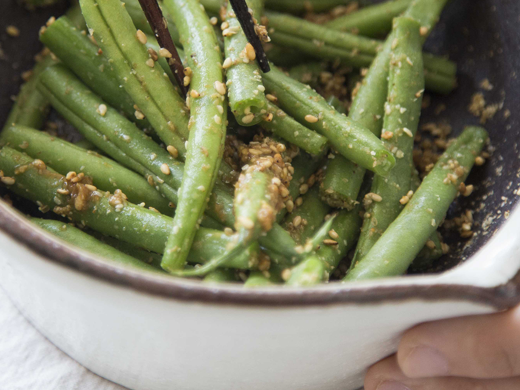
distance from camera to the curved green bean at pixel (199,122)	21 centimetres
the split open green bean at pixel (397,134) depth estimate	23 centimetres
